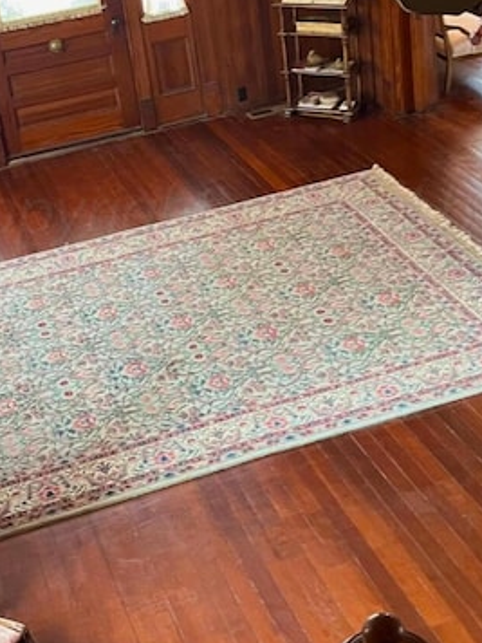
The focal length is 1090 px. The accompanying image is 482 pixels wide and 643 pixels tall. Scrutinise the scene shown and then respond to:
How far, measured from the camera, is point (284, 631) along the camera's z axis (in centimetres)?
379

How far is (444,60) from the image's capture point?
7.65 meters

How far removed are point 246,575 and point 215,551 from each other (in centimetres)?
18

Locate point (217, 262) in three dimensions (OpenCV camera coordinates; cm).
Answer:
(-13, -33, 606)

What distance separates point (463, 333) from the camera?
5183mm

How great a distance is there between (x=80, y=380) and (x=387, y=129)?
10.6 ft

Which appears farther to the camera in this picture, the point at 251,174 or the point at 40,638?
the point at 251,174

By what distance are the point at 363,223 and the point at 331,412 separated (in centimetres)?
181

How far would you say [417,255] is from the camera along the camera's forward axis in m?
5.87

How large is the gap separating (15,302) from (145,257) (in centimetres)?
78

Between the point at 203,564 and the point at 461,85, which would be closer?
the point at 203,564

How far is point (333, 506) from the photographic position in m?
4.28

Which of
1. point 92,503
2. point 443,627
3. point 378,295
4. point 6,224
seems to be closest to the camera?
point 443,627

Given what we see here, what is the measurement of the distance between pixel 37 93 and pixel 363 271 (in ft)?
10.3

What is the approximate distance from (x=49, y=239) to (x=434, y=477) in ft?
10.4

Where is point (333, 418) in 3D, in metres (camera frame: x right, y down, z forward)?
(0.39, 0.40, 4.73)

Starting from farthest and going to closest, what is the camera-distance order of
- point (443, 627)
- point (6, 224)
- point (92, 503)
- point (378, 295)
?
point (6, 224)
point (378, 295)
point (92, 503)
point (443, 627)

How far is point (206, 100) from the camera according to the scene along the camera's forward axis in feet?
26.2

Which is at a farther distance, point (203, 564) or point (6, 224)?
point (6, 224)

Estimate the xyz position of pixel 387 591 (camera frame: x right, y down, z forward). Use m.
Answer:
(0.50, 0.91, 3.87)

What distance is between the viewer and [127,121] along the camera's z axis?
7.89 meters

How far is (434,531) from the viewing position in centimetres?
410

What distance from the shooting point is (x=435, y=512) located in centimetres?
419
